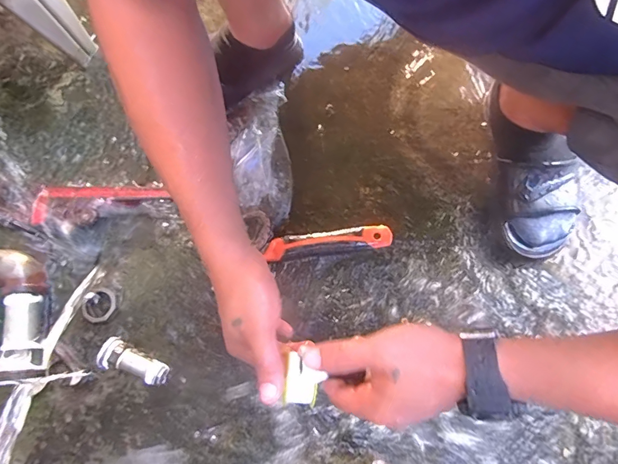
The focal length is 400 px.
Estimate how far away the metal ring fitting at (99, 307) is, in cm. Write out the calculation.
Opposite edges: (80, 307), (117, 306)
Real size ≈ 5.0 cm
Apparent size = √((117 - 80)² + (307 - 306)²) = 37 px
Distance from the camera = focal length · real size / apparent size = 400 · 5.0 / 37 = 54.1 cm
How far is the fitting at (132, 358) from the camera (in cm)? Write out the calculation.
Opposite edges: (99, 349), (169, 373)
Real size ≈ 9.5 cm
Apparent size = √((169 - 99)² + (373 - 349)²) = 74 px
Distance from the camera = focal length · real size / apparent size = 400 · 9.5 / 74 = 51.4 cm
